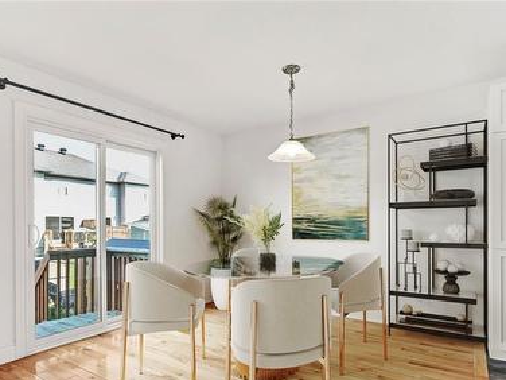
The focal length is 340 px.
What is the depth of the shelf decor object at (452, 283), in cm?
322.8
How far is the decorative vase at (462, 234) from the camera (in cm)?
321.1
